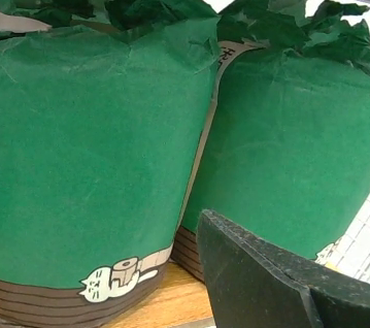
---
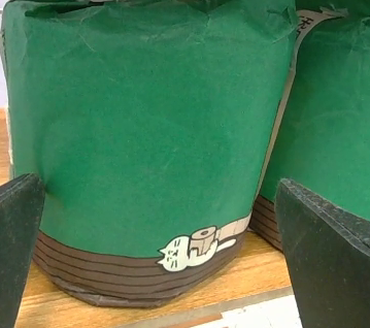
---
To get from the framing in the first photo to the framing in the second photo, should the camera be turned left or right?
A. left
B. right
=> A. left
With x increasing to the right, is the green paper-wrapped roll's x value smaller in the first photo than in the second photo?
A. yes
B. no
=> A. yes
